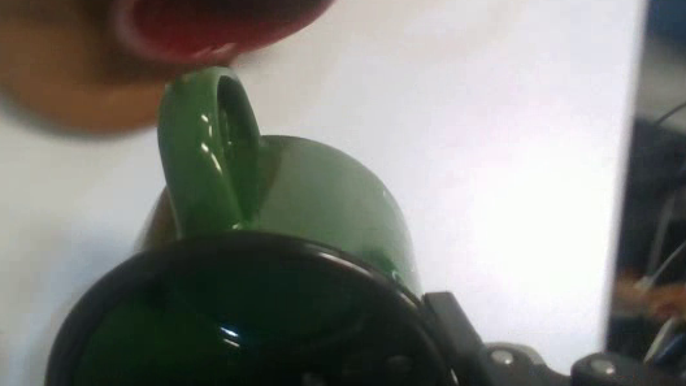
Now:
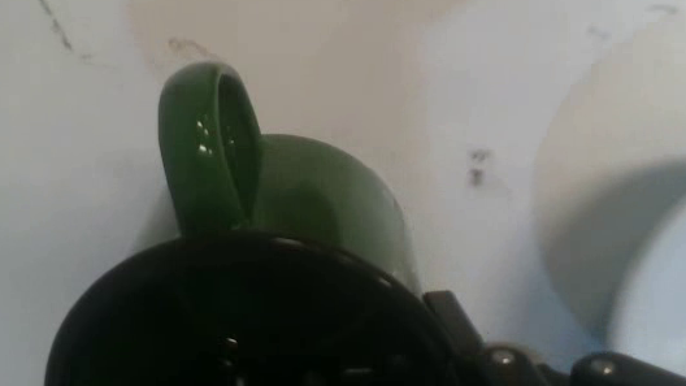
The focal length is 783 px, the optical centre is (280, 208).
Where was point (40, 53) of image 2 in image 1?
out of view
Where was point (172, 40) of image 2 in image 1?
out of view
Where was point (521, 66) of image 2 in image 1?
[41, 267]
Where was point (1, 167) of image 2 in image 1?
out of view
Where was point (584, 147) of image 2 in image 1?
hidden
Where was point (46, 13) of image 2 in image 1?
out of view
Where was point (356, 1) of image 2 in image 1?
out of view
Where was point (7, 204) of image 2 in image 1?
out of view
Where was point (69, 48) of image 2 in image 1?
out of view
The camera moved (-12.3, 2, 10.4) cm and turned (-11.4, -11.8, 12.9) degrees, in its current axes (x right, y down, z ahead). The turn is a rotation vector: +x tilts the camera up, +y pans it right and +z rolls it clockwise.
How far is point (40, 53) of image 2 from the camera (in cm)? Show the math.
Same point in image 1: out of view, so can't triangulate
Depth by eye ≈ 31.9 cm
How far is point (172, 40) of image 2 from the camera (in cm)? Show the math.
Same point in image 1: out of view, so can't triangulate
Depth by eye ≈ 31.0 cm
